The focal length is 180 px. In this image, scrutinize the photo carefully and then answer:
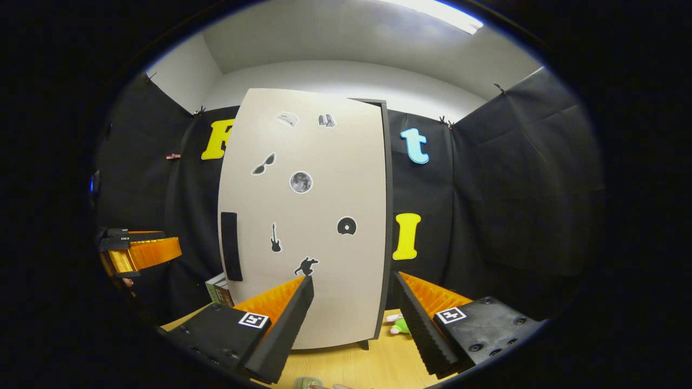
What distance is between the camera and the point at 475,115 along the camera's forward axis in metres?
0.74

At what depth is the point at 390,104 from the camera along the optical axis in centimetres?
103.2

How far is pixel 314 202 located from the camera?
324mm

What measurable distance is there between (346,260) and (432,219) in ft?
2.49

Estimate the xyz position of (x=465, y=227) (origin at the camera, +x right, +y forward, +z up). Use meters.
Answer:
(0.693, 0.831, -0.192)

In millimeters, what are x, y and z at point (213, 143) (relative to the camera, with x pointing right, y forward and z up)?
(-680, 651, 318)

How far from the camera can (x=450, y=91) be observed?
115.0 centimetres

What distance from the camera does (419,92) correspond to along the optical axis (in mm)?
1086

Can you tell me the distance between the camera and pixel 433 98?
1090mm

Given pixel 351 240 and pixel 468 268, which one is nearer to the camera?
pixel 351 240

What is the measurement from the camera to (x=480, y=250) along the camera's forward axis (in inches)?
27.15

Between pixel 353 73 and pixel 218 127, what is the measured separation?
3.675ft

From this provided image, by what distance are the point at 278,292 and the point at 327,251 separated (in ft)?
0.75

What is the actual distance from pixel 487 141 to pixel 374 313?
3.447 ft

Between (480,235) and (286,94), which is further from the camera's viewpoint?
(480,235)

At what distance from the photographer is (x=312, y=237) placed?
1.034 feet

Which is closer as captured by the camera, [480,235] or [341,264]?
[341,264]

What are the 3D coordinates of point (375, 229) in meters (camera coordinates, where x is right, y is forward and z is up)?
(0.060, 0.355, -0.073)

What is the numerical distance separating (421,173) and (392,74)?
1087 millimetres

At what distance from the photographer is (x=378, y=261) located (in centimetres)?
35.0

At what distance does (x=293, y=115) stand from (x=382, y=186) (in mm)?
266
